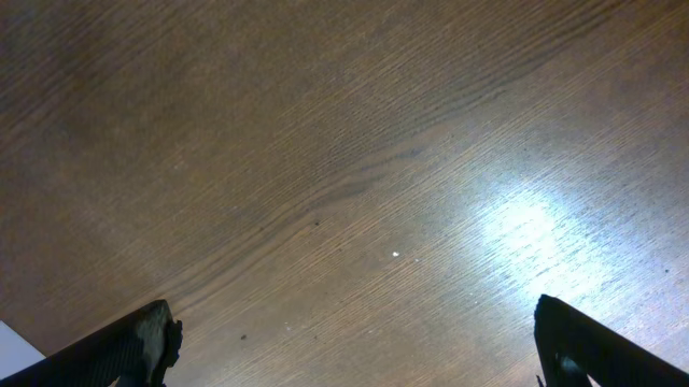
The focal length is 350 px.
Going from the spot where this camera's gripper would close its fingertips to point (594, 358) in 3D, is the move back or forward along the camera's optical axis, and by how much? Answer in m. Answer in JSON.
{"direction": "back", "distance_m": 0.024}

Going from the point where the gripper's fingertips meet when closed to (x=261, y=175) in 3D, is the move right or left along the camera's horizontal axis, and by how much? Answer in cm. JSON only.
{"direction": "left", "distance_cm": 6.0}

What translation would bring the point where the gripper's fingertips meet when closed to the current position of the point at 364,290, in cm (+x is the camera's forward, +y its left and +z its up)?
(19.6, -1.9, -4.7)

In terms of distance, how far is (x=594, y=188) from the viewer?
28.5 centimetres

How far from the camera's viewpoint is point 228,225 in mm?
271

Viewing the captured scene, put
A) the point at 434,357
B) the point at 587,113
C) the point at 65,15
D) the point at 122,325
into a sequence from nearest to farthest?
the point at 122,325 → the point at 65,15 → the point at 587,113 → the point at 434,357

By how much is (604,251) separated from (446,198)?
152mm

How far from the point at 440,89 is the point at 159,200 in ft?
0.744

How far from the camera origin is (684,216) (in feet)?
0.970

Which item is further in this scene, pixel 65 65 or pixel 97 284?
pixel 97 284

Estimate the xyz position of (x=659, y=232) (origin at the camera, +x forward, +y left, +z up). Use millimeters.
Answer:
(298, -274, -35)

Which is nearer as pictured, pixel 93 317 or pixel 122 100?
pixel 122 100

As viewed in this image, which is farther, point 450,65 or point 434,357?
point 434,357

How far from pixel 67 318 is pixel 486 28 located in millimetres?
394

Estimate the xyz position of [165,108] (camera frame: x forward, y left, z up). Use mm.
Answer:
(250, 127, 60)

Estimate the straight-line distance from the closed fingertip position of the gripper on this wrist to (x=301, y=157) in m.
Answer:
0.182

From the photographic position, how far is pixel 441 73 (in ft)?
0.844

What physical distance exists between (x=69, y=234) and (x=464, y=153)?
0.310 metres

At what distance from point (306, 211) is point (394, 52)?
13.5 centimetres

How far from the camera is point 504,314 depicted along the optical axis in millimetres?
305

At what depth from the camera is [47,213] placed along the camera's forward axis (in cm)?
26.0

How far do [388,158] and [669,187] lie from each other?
0.240 m

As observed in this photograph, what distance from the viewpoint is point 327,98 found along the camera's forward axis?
25.6 cm

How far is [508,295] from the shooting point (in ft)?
0.988

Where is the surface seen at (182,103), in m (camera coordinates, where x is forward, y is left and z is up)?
(0.250, 0.114, 0.064)

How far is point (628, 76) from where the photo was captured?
26.6cm

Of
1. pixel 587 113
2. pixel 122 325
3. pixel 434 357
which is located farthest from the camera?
pixel 434 357
